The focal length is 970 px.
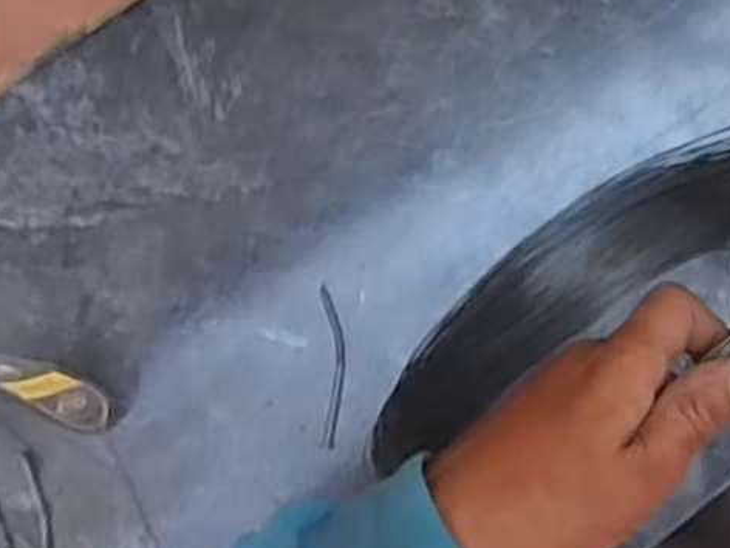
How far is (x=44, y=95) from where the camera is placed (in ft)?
2.144

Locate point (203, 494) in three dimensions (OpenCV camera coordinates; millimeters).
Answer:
(-86, 129, 628)

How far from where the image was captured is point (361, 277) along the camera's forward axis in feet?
2.057

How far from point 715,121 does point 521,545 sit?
0.386 meters

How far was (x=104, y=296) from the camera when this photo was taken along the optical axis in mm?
643

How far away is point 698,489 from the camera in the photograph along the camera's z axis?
0.586 meters

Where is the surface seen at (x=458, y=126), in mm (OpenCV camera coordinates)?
(60, -93, 620)

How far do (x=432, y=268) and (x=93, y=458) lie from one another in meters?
0.221

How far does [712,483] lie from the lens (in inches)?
23.06

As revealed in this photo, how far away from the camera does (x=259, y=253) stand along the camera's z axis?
0.634 metres

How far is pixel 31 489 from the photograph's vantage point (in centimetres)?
64.0

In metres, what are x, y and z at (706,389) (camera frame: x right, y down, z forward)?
(0.113, 0.039, 0.311)

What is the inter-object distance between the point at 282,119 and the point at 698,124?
0.854 ft

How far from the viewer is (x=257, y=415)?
0.626 metres

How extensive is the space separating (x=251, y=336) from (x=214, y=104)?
143mm

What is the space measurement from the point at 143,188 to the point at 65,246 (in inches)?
2.14

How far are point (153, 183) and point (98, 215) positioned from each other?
0.118 ft

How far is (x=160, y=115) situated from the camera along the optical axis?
2.120 ft
